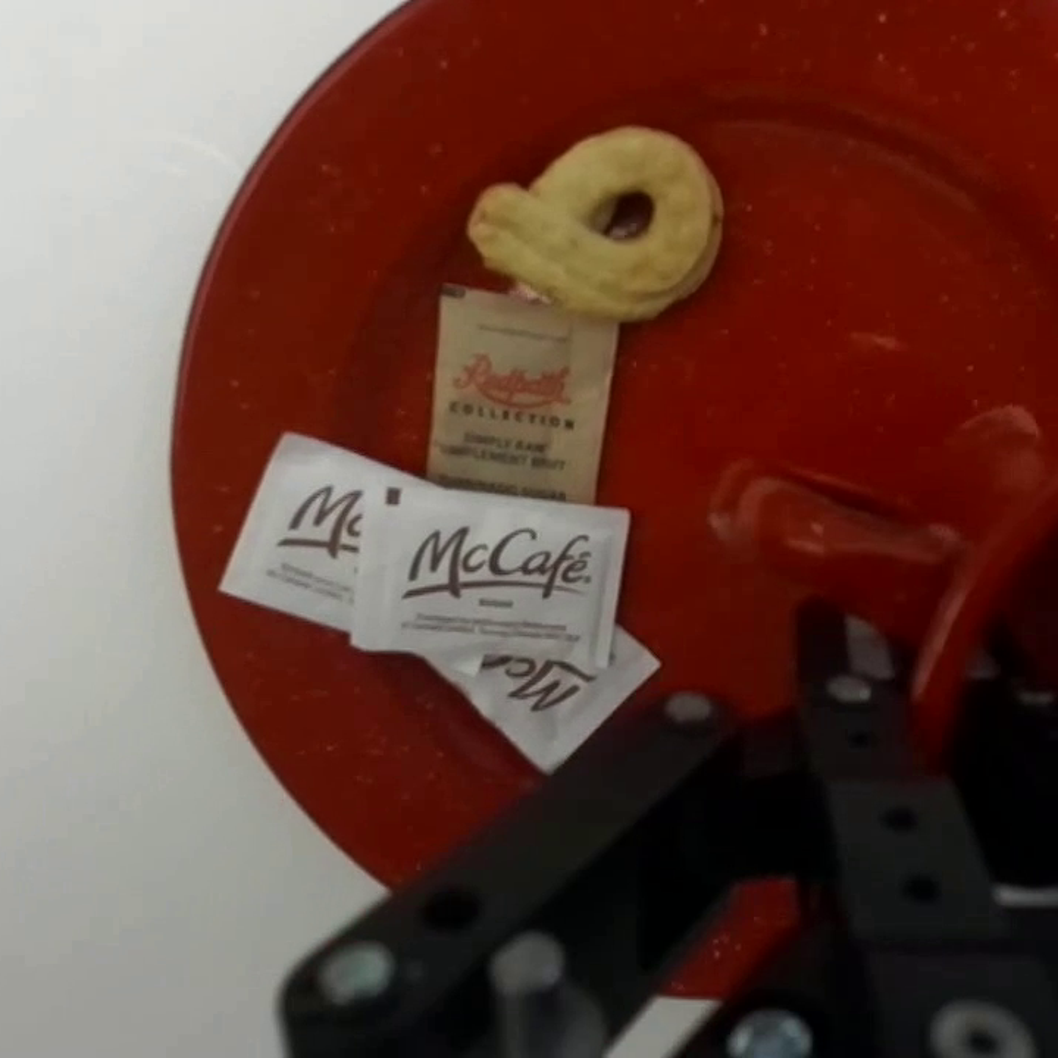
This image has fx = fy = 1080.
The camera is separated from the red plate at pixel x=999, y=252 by 9.9 inches.
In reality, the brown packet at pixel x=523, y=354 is 1.6 inches wide.
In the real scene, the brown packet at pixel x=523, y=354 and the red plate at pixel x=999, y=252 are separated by 4.5 inches, point to point.
